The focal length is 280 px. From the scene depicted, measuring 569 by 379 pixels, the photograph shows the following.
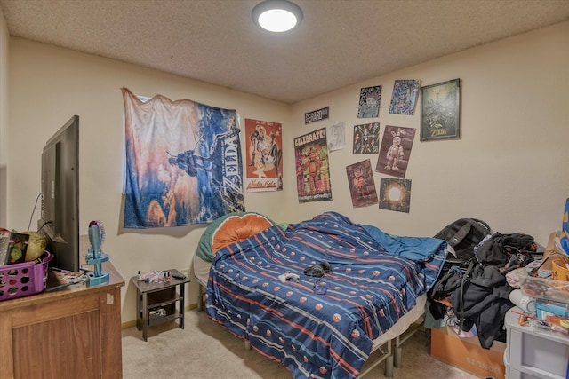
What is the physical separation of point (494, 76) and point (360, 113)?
1228 mm

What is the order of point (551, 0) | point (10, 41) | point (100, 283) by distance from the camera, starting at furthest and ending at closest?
point (10, 41), point (551, 0), point (100, 283)

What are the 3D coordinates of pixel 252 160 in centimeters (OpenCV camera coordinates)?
(-41, -37, 360)

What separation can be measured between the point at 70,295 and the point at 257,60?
2.29m

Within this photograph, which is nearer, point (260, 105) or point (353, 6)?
point (353, 6)

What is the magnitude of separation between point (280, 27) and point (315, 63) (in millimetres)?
785

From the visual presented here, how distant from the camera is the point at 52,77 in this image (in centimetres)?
235

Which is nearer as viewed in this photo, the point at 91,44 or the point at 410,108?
the point at 91,44

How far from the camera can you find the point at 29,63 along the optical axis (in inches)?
88.5

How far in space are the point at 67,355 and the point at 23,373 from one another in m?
0.13

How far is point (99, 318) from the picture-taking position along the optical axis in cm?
120

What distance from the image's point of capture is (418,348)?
7.61ft

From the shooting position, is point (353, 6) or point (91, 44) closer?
point (353, 6)

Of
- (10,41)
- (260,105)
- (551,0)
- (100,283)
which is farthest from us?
(260,105)

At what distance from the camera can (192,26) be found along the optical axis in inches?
80.7

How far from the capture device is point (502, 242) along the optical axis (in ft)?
6.90

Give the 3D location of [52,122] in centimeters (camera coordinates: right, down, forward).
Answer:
(-191, -56, 234)

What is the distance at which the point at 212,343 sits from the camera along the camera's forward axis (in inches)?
94.3

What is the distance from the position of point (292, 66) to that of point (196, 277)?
2.32 metres

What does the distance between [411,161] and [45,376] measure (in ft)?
9.68

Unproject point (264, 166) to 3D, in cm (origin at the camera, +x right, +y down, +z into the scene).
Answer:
(-26, -30, 372)

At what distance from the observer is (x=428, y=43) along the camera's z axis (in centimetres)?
233

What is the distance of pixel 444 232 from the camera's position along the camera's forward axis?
2.51m
